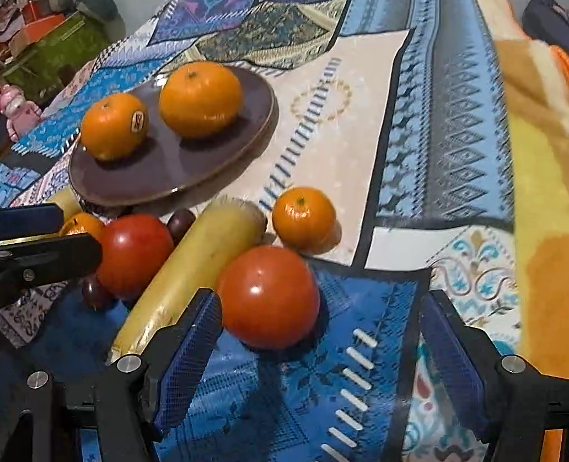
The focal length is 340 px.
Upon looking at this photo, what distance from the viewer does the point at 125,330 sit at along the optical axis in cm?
14.7

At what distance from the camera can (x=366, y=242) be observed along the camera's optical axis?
182mm

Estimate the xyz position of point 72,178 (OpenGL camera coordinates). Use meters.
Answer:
(-0.181, 0.041, -0.247)

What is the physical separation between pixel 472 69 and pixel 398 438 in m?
0.243

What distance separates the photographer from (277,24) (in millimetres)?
385

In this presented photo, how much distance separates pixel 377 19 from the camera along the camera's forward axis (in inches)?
14.01

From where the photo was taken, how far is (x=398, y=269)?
16.6 cm

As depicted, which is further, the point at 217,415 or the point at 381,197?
the point at 381,197

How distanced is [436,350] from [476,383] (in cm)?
2.5

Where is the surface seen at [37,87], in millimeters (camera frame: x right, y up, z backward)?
(-1217, 657, -1217)

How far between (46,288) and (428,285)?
9.35 inches

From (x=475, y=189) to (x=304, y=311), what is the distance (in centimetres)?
12.0

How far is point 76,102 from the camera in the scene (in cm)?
43.0

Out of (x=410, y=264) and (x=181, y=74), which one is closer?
(x=410, y=264)

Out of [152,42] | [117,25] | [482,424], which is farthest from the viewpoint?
[117,25]

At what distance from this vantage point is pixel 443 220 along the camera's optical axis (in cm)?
17.1

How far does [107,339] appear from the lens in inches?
6.67

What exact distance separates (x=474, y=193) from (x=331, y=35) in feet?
0.962

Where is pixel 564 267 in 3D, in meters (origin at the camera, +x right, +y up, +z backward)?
(0.146, -0.022, -0.135)

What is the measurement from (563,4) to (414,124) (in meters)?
1.613

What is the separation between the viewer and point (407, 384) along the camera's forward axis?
128 millimetres

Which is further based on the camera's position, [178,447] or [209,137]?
[209,137]

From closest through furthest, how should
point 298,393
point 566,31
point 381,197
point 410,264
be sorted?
1. point 298,393
2. point 410,264
3. point 381,197
4. point 566,31
